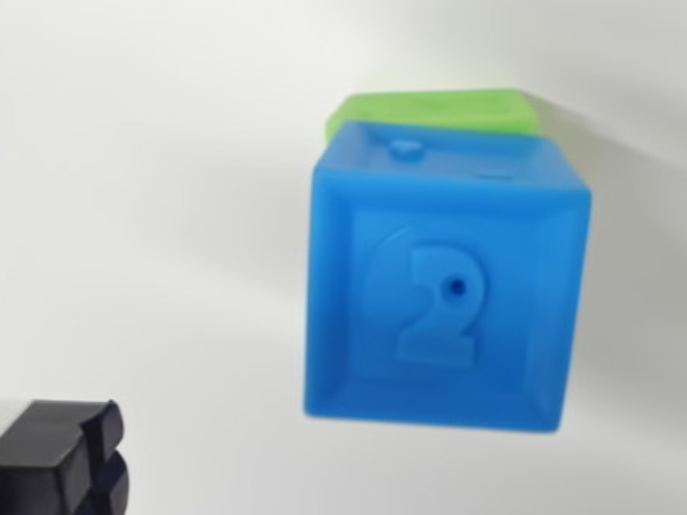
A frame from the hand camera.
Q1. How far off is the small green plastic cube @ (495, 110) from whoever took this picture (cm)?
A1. roughly 21.5 cm

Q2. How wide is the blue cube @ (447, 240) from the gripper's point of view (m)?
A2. roughly 0.052 m

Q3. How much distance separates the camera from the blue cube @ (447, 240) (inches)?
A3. roughly 5.9 in

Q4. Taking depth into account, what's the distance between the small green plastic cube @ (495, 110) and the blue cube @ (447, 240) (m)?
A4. roughly 0.074 m

